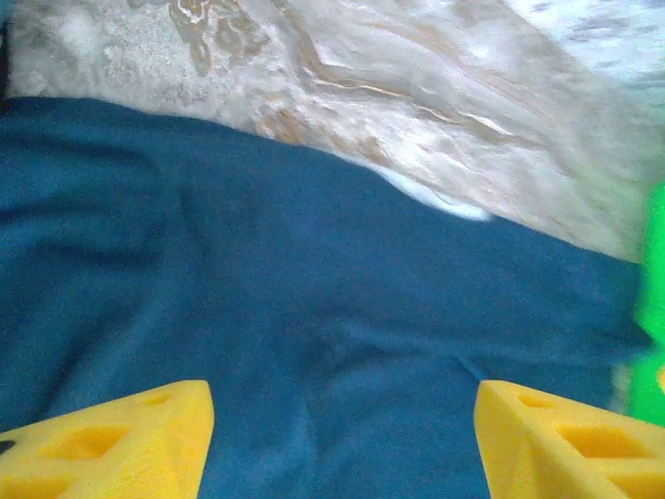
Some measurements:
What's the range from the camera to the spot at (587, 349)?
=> roughly 411 mm
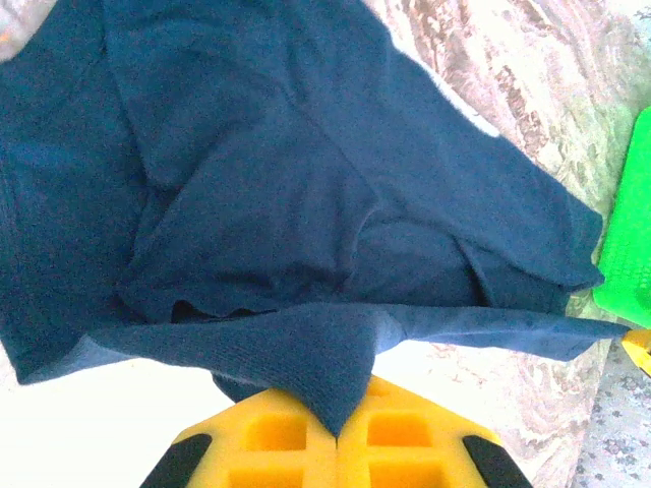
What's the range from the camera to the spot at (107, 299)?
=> roughly 221 mm
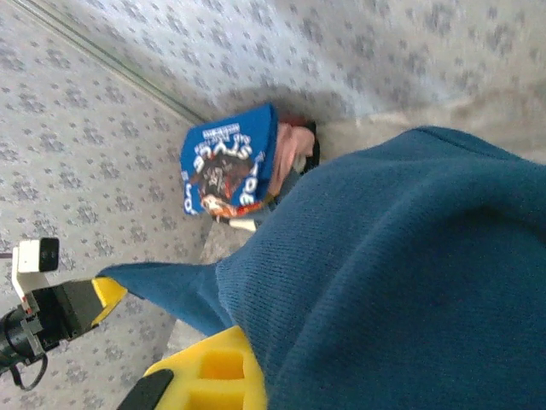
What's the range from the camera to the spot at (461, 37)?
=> roughly 454 mm
